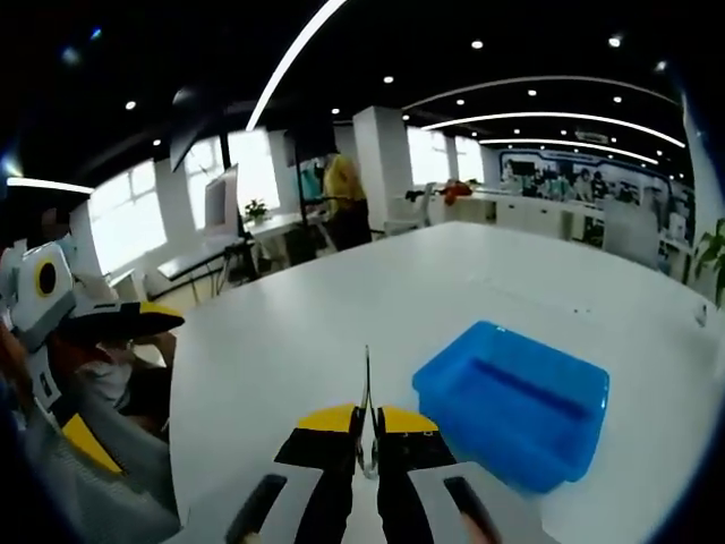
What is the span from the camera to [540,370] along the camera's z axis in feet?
0.61

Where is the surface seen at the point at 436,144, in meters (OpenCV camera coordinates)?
(1.735, -3.542, 4.870)

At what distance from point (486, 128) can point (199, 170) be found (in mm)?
6416

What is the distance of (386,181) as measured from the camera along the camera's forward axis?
3.80 metres

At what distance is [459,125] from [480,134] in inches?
40.52

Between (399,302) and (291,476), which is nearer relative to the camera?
(291,476)

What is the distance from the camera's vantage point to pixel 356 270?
1.966ft

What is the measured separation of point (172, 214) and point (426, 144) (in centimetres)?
559.0

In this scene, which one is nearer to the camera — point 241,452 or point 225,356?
point 241,452

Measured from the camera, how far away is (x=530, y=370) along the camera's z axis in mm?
195

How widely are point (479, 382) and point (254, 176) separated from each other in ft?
15.49

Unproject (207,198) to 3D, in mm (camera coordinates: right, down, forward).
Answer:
(-611, -355, 736)

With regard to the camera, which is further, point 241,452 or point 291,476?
point 241,452

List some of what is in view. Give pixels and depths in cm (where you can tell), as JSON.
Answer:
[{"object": "tweezers", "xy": [365, 396]}, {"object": "container", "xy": [510, 402], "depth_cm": 18.8}]

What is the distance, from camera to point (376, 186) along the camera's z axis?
3946 mm

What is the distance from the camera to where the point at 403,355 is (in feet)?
0.95

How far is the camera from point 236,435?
19.1 centimetres

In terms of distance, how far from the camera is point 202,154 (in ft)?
10.07
